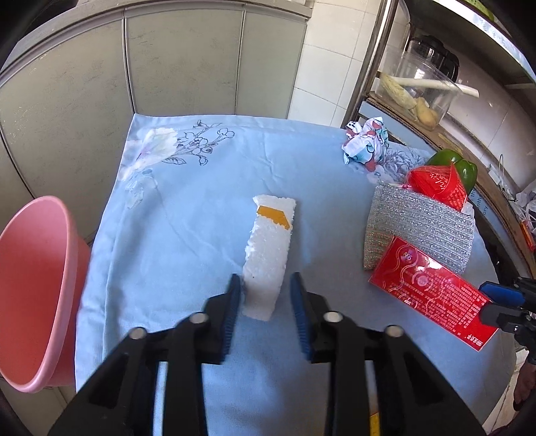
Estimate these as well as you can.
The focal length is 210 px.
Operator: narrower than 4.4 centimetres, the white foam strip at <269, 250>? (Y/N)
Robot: Y.
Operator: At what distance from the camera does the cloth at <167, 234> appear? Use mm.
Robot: 145 millimetres.
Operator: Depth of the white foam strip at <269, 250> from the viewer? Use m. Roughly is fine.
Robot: 0.13 metres.
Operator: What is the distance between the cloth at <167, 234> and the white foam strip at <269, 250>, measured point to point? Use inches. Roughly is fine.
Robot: 3 inches.
